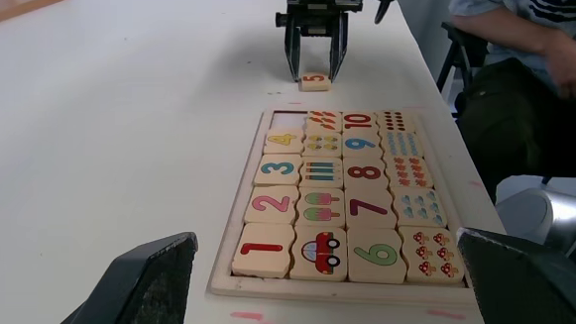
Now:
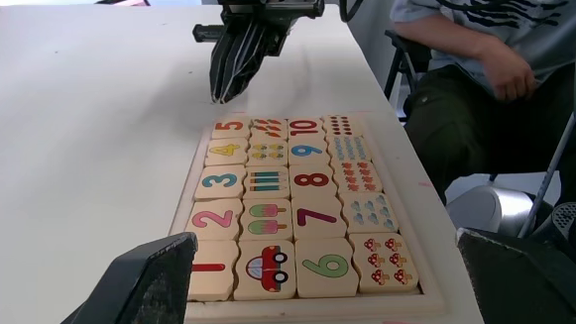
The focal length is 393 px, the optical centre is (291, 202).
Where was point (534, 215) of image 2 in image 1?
out of view
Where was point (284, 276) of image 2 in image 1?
[336, 261]
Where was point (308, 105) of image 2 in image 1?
[362, 99]
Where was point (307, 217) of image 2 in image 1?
[359, 207]
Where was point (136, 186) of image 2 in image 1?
[200, 169]
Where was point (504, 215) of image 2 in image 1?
[555, 220]
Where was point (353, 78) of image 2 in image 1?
[408, 73]
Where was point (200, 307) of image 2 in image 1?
[259, 282]
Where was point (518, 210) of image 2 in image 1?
[572, 216]
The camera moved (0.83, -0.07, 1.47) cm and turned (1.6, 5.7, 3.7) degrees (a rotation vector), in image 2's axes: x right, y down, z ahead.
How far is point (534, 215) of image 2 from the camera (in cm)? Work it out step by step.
In image 1: out of view, so can't triangulate
Estimated depth: about 36.2 cm
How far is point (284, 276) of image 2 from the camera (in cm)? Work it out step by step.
In image 1: (336, 261)
Lens distortion: small
Corrected for the turn = (336, 261) rotated by (-1.6, -5.7, -3.7) degrees = (301, 270)
Disparity in x = 301 - 284 = 17 px
Pixels from centre = 301 - 291 = 10 px
Depth = (focal length * move right - pixels from centre * move ahead) / disparity = (393 * 0.83 - 10 * 1.47) / 17 = (326.19 - 14.7) / 17 = 311.49 / 17 = 18.3 cm
